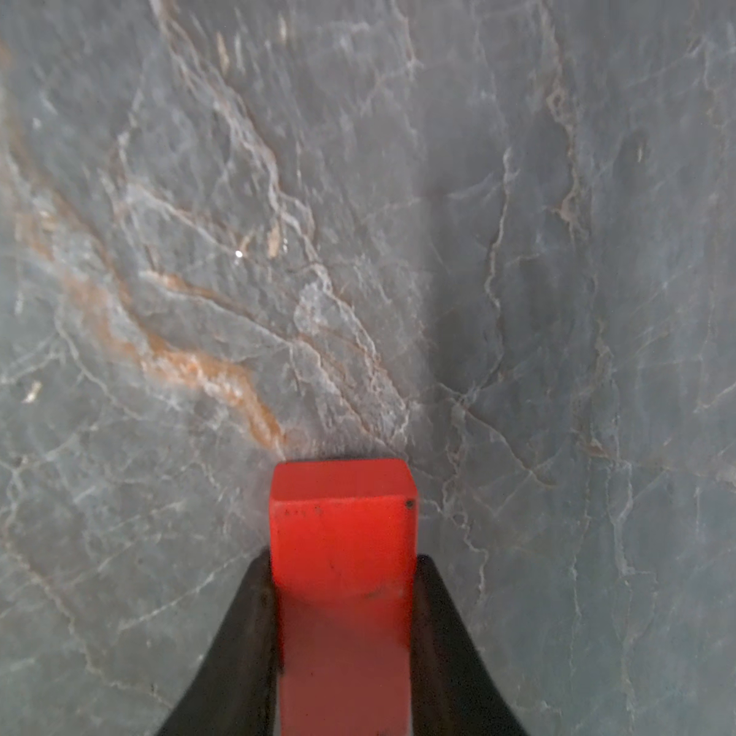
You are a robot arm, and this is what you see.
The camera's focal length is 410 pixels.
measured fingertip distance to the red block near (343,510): 2.7 cm
